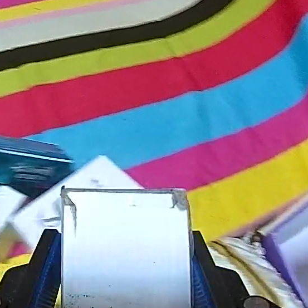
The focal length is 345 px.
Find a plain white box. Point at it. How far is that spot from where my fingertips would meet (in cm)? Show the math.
Where the fingertips would meet: pixel (118, 237), depth ~ 13.1 cm
Plain white box: pixel (125, 259), depth ~ 10.3 cm
Ahead = object depth - fingertip depth = 10.3 - 13.1 = -2.8 cm
Right of the fingertips ~ 0.2 cm
Down from the fingertips ~ 0.0 cm
Total distance = sqrt(ahead**2 + right**2 + down**2) = sqrt((-2.8)**2 + 0.2**2 + 0.0**2) = 2.8 cm
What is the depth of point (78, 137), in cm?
30.5
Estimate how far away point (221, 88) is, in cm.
36.2
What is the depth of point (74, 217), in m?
0.108
